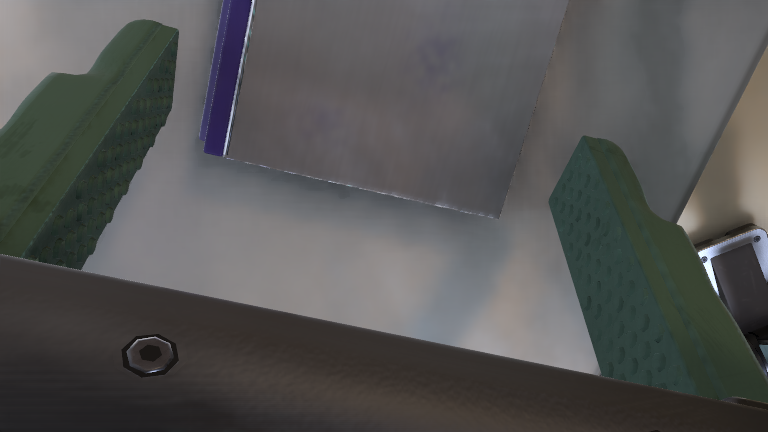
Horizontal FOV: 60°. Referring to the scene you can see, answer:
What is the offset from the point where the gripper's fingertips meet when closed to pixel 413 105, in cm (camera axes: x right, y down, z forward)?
(0.8, -0.5, 0.9)

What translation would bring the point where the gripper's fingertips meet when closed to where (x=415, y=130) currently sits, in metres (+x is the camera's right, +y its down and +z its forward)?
(0.009, 0.001, 0.011)

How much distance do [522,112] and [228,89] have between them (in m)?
0.071

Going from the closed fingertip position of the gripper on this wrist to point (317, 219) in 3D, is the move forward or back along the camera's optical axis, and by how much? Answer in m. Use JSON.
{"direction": "forward", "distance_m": 0.029}

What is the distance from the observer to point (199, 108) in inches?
6.64

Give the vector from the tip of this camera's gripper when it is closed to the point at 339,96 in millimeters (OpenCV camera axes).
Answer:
(-9, -7, 7)

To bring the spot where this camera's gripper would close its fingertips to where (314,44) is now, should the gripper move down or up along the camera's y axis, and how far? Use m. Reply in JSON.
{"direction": "up", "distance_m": 0.018}

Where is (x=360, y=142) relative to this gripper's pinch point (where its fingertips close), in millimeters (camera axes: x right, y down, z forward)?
(-5, 4, 11)

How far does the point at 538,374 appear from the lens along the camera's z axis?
7.0cm

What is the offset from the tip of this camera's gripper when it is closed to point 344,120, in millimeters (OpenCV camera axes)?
(-8, -1, 9)

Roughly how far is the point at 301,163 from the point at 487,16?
0.184ft

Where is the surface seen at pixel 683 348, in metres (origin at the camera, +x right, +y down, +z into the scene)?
(0.046, 0.020, 0.101)

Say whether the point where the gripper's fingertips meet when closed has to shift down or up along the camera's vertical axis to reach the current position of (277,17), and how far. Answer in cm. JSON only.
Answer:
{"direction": "up", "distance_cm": 2.4}

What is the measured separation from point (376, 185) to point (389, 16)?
0.133 ft

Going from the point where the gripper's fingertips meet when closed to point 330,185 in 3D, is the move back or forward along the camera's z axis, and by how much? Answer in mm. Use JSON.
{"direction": "forward", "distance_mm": 27}

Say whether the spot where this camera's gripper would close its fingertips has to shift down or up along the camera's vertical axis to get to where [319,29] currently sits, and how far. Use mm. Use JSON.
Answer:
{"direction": "up", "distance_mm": 21}

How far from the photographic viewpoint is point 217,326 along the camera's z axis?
63 mm

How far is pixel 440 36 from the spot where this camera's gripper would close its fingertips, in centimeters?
2.5

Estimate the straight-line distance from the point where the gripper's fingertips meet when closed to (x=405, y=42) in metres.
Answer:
0.020

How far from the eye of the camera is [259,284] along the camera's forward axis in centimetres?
18.5
